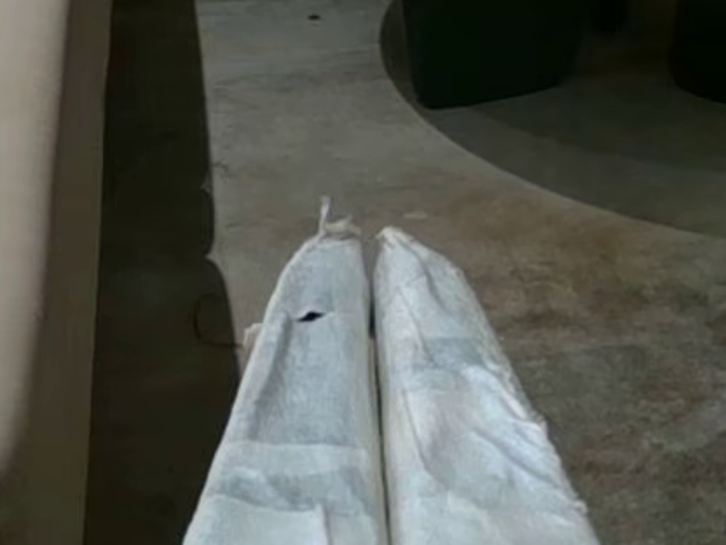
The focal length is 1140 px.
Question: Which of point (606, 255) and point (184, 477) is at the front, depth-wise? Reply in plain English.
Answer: Point (184, 477), it seems.

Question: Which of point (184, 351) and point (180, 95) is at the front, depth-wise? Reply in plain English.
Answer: Point (184, 351), it seems.

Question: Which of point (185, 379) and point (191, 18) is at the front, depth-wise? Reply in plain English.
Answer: Point (185, 379), it seems.

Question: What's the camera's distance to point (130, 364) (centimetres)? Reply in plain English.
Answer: Looks like 115.5 cm.

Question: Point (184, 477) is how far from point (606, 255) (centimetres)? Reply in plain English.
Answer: They're about 57.2 cm apart.

